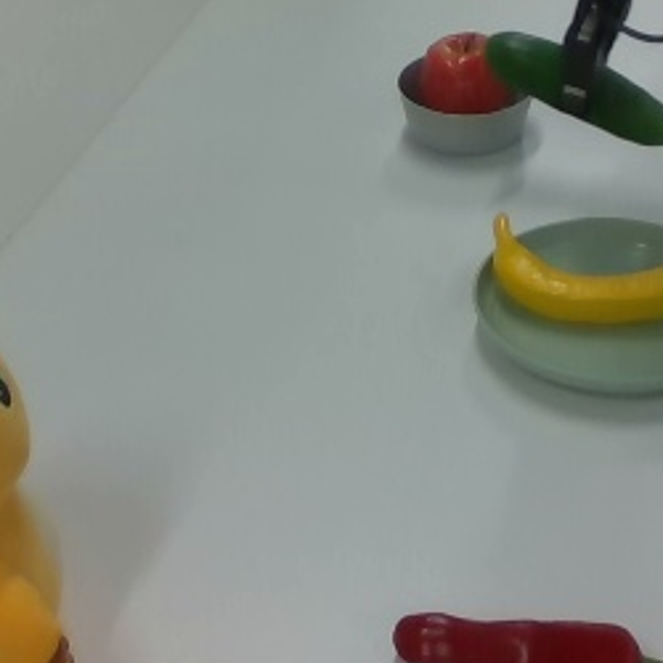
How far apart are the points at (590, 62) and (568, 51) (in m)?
0.02
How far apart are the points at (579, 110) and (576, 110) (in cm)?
0.2
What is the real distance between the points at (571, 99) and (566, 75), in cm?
3.7
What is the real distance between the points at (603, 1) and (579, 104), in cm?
9.9
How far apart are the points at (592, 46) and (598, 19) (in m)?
0.02
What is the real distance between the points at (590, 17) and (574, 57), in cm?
3.1
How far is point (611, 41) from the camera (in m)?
1.20
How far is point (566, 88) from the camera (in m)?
1.24
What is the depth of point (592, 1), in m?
1.17
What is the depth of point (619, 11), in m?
1.19
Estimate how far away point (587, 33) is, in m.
1.16
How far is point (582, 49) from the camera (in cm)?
116.5
